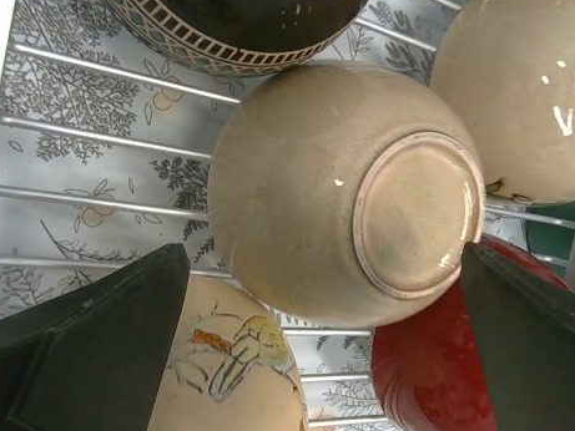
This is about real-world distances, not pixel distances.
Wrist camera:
As the crow flies, the spot at pixel [57, 307] to the spot at pixel [492, 137] is 0.185 metres.
The camera depth at the spot at pixel [240, 186] is 0.178 metres.
The depth offset of the spot at pixel [195, 151] relative to the spot at pixel [313, 188] is 0.072 metres.
The distance from the camera to the spot at pixel [46, 258] is 0.218 metres.
In this image, the depth of the spot at pixel [492, 137] is roughly 0.212 metres.
From the lens, the spot at pixel [382, 188] is about 0.157 metres away.
